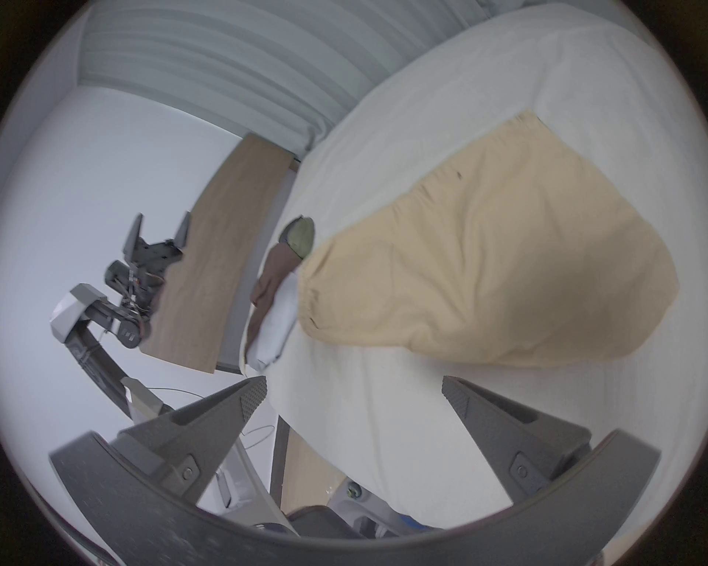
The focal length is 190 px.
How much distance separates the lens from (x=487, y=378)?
136 mm

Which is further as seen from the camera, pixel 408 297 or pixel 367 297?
pixel 367 297

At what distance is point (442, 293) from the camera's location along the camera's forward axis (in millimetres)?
185

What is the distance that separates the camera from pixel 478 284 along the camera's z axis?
0.526ft

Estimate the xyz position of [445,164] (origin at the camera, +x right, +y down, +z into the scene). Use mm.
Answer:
(125, -162, 220)

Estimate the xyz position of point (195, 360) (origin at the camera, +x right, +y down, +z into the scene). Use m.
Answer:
(-0.736, 0.356, 0.699)

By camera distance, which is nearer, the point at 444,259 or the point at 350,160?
the point at 444,259

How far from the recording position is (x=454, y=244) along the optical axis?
192mm

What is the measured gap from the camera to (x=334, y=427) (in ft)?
0.817

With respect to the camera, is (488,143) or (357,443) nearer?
(488,143)

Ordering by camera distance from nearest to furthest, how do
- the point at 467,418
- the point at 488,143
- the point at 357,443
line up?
the point at 467,418 < the point at 488,143 < the point at 357,443

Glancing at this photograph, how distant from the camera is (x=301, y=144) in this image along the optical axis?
1.125 metres

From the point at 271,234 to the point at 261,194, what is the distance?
0.905ft

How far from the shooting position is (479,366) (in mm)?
145

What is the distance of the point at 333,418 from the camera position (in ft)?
0.845

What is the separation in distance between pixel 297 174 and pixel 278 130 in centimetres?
34.0

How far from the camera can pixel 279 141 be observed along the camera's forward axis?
1090 mm

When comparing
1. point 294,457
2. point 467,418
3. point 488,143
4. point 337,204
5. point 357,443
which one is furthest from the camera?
point 294,457

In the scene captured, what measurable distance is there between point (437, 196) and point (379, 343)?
19.8 centimetres

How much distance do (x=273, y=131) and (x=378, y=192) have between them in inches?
48.51

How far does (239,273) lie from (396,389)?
0.972m

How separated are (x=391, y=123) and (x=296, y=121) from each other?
3.134 ft

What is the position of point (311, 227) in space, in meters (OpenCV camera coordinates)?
(-0.132, -0.175, 0.573)
